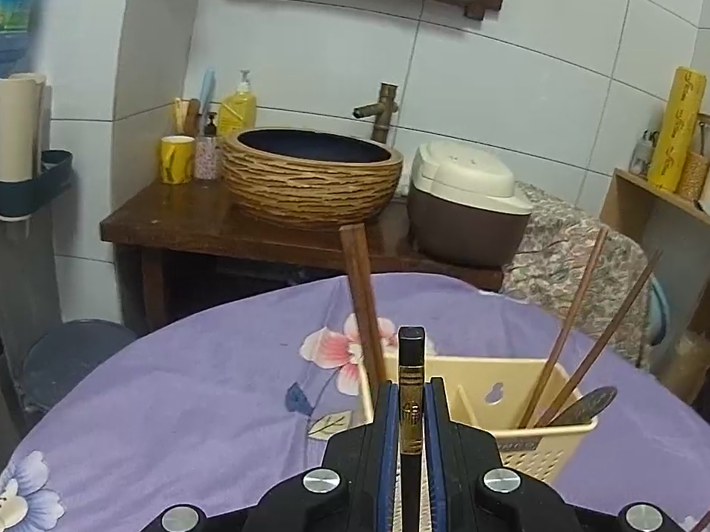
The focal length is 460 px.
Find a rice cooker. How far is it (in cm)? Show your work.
Pixel: (466, 205)
Edges: (408, 193), (529, 217)
Size in pixels = sqrt((529 - 408)^2 + (217 - 193)^2) = 123 px
Real size ≈ 22.4 cm
Distance = focal length * real size / size in pixels = 460 * 22.4 / 123 = 83.8 cm
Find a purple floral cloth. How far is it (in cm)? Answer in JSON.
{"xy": [200, 413], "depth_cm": 38.5}
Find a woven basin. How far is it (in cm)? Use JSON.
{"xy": [300, 178], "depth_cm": 77.1}
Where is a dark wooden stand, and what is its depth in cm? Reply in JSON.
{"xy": [196, 218], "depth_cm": 81.3}
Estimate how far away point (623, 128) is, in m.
1.256
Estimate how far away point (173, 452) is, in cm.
33.5
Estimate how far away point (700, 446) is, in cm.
46.6
